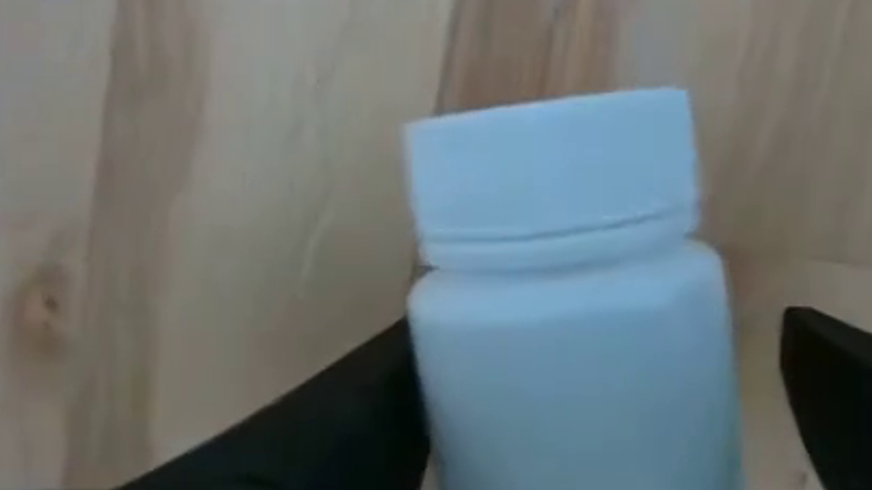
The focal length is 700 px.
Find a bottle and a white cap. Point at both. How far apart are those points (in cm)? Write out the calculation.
Bottle: pixel (568, 309), depth ≈ 7.5 cm
White cap: pixel (555, 169), depth ≈ 7.6 cm
Gap in the image plane ≈ 1.5 cm
Depth gap = 7.6 - 7.5 = 0.1 cm
Total distance = √(gap in the image plane² + depth gap²) = √(1.5² + 0.1²) = 1.5 cm
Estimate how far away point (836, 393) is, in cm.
8.9
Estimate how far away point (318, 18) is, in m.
0.10
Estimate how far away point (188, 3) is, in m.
0.10
